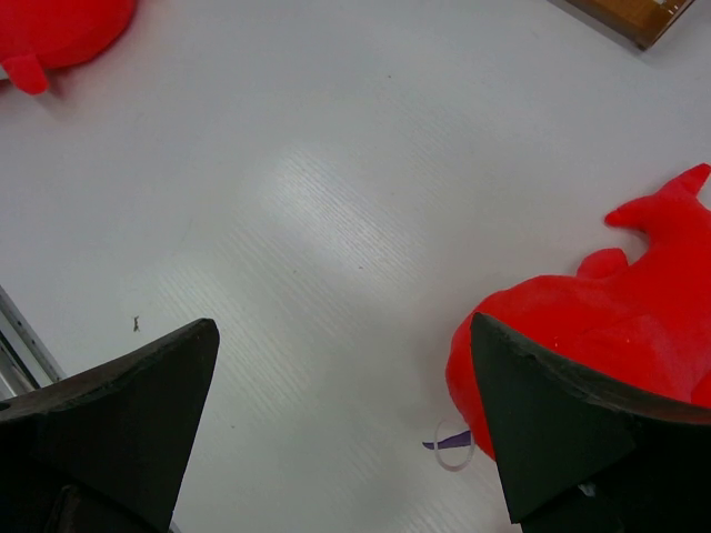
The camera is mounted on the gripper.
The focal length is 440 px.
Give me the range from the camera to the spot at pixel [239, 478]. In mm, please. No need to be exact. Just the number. 311
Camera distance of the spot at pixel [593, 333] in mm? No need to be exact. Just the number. 202
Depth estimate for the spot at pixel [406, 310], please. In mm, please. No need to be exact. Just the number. 314
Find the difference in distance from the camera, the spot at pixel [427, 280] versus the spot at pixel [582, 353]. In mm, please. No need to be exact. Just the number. 118
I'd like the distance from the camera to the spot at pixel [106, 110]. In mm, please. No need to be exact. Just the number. 391
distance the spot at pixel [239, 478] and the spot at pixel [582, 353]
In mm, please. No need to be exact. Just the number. 245
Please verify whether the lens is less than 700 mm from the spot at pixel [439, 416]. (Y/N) Y
